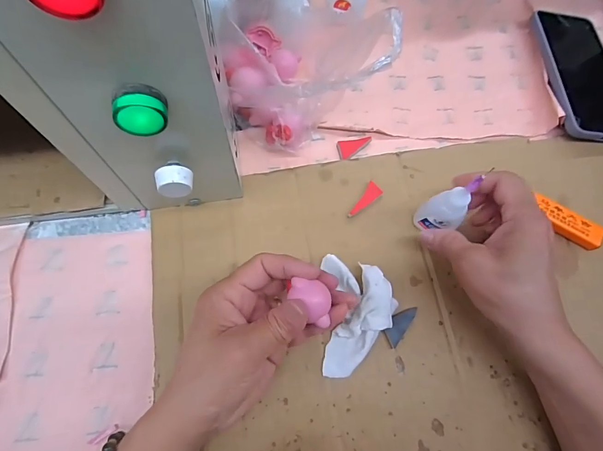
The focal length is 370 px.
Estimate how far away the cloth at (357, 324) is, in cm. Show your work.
Endpoints: (333, 254), (335, 378)
Physical size ≈ 9.9 cm
Size in pixels = √((335 − 333)² + (378 − 254)²) = 124 px
Distance = focal length × physical size ÷ size in pixels = 370 × 9.9 ÷ 124 = 29.5 cm
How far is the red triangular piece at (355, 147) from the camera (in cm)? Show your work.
Endpoints: (336, 146), (371, 140)
Physical size ≈ 3.5 cm
Size in pixels = √((371 − 336)² + (146 − 140)²) = 36 px
Distance = focal length × physical size ÷ size in pixels = 370 × 3.5 ÷ 36 = 36.0 cm
